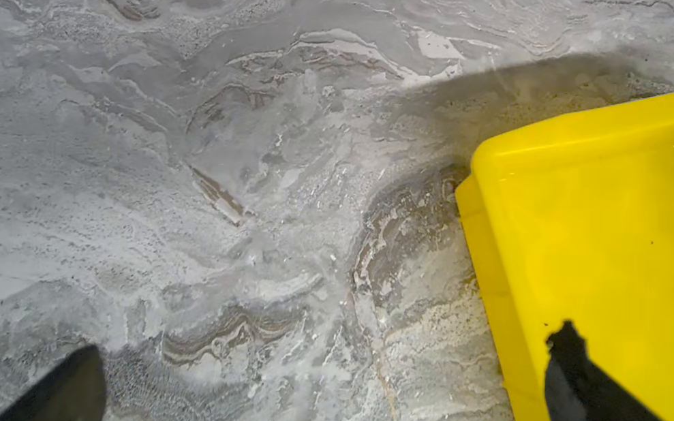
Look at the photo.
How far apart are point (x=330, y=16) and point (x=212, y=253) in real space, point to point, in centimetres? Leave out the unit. 18.1
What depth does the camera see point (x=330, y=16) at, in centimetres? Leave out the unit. 32.9
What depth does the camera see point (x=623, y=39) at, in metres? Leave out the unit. 0.329
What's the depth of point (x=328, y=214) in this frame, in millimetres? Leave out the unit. 307
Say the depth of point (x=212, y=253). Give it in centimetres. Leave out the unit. 30.2
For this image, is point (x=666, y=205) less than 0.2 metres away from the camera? no
